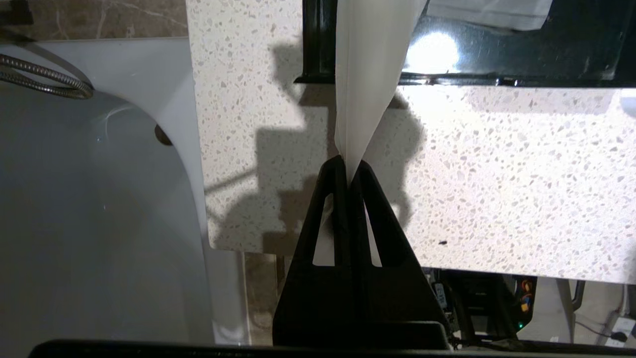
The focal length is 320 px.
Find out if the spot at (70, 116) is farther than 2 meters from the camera No
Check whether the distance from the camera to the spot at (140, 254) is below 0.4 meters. No
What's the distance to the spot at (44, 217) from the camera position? Somewhere near 1.057 meters.
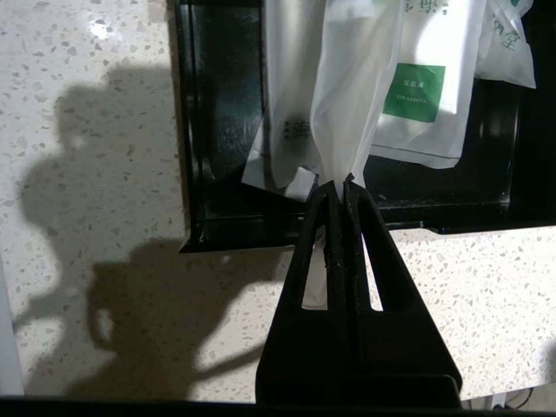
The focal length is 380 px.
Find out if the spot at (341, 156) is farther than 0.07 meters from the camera Yes
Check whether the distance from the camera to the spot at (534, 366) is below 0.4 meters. Yes
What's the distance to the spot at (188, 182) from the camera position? Somewhere near 0.209 meters.
